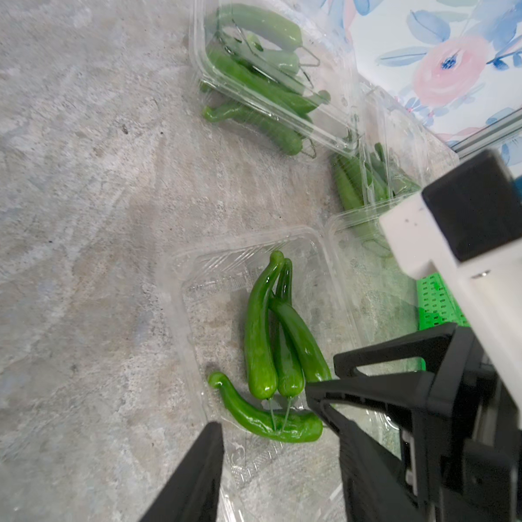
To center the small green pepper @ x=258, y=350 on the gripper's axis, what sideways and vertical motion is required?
left by 17 mm and down by 59 mm
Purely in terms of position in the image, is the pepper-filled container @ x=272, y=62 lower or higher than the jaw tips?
higher
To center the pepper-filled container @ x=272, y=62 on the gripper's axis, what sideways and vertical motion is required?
left by 8 mm and up by 123 mm
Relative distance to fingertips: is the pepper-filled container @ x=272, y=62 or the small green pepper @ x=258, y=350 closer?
the small green pepper
